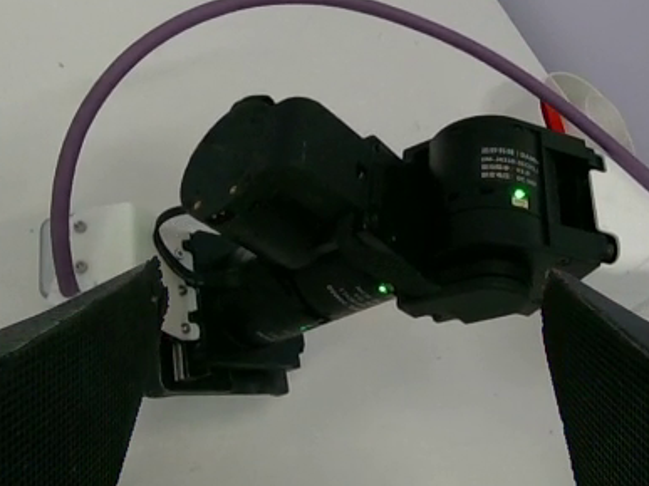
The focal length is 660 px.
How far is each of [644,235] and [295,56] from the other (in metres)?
0.439

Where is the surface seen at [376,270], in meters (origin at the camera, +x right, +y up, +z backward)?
(0.022, -0.012, -0.281)

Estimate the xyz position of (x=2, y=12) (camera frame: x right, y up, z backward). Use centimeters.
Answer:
(-24.4, 17.5, -50.4)

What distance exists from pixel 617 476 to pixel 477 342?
0.523m

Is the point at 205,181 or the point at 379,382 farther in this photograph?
the point at 379,382

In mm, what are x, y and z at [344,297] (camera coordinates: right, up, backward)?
(10, -25, -313)

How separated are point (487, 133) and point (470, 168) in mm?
19

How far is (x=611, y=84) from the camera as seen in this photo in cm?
84.7

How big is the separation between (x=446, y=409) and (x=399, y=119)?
0.968 ft

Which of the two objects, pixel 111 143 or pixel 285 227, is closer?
pixel 285 227

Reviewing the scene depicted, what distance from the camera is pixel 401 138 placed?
2.191 ft

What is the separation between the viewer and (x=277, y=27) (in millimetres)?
641

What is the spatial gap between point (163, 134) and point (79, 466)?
17.51 inches

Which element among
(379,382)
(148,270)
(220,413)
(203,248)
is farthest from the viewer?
(379,382)

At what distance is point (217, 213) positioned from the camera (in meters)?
0.263

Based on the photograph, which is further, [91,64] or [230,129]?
[91,64]

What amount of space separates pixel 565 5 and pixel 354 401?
628mm

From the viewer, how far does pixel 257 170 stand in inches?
9.82

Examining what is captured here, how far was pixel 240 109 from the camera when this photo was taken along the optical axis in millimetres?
276

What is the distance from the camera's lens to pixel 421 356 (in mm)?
574

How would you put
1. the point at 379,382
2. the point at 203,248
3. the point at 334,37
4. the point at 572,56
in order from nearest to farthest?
the point at 203,248, the point at 379,382, the point at 334,37, the point at 572,56

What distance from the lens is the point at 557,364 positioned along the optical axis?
5.22 inches

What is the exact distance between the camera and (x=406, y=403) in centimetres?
54.8
